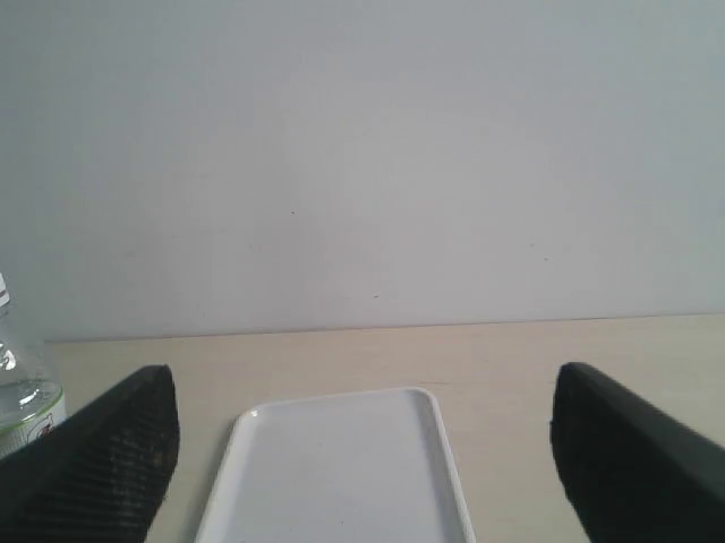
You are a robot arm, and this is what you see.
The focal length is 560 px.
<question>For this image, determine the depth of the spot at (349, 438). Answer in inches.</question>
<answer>approx. 19.9 inches</answer>
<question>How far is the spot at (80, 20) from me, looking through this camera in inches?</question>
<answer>approx. 23.8 inches</answer>
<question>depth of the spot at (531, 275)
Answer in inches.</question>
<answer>approx. 26.5 inches</answer>
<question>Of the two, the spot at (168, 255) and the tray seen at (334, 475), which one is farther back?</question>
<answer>the spot at (168, 255)</answer>
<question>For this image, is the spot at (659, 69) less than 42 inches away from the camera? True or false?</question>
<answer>true</answer>
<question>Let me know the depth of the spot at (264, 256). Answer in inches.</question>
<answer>approx. 27.5 inches</answer>
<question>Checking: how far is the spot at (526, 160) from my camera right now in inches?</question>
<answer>approx. 24.4 inches</answer>
